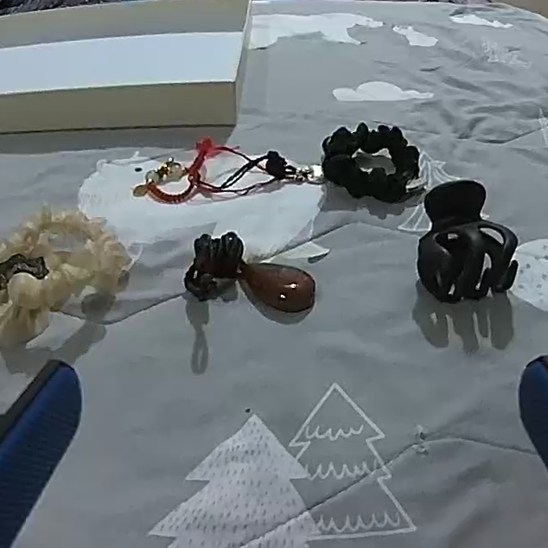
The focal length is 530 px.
Q1. So how far away from us is the cream scrunchie near <19, 309> in this picture?
A1. 0.217 m

Q2. Which one is deeper in the image, the white tray or the brown pendant near <283, 286>?
A2. the white tray

Q3. I'm about to grab the black scrunchie near <384, 185>. How wide is it?
A3. 0.060 m

